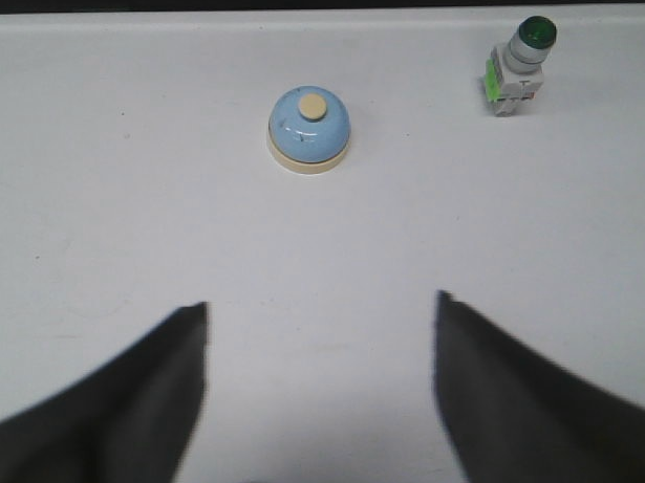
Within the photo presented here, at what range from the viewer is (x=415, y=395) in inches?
13.31

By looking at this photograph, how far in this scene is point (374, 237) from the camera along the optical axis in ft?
1.222

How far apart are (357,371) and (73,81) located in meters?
0.302

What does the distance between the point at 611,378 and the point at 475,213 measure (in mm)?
141

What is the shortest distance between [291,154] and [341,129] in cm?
4.1

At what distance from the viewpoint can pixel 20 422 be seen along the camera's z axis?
70 mm

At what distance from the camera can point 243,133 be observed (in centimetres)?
39.1

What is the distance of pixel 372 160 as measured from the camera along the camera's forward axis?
1.292 ft

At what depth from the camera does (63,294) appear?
338mm

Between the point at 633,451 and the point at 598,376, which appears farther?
the point at 598,376

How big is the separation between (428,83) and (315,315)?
0.709 feet

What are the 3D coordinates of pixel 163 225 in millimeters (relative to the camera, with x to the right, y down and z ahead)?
(-112, -11, 360)

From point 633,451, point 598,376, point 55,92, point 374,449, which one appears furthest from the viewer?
point 55,92

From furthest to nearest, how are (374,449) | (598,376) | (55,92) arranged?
1. (55,92)
2. (598,376)
3. (374,449)

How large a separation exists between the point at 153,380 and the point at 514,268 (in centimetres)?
33.2

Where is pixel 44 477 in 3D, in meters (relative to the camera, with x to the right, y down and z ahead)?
(-0.034, 0.028, 0.064)

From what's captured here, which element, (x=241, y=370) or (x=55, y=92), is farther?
(x=55, y=92)

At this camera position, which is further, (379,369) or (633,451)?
(379,369)

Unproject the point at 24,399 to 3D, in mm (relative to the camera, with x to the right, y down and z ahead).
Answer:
(-179, 95, 315)

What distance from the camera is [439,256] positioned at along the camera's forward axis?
0.372 meters

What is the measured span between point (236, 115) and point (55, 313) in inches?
7.43

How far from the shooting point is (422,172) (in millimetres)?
394

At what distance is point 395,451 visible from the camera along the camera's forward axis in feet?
1.069
